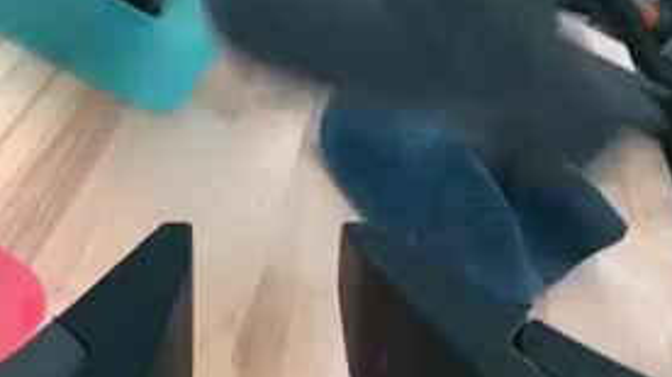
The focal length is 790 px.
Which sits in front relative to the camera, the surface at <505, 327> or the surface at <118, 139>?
the surface at <505, 327>
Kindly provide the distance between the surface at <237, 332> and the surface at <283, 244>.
approximately 7.3 centimeters
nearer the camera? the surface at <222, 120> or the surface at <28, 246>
the surface at <28, 246>
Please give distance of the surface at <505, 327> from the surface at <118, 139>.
approximately 40.2 centimeters
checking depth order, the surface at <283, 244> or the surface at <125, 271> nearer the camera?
the surface at <125, 271>
